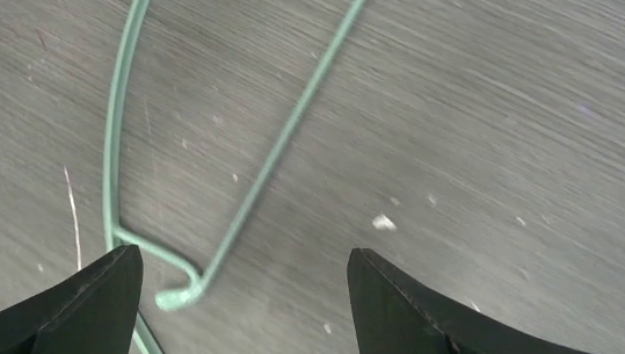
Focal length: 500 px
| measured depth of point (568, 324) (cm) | 26.1 |
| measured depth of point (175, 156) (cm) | 27.5 |
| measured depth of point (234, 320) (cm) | 26.7 |
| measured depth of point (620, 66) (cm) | 26.8 |
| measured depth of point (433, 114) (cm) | 27.0 |
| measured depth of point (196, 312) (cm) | 26.9 |
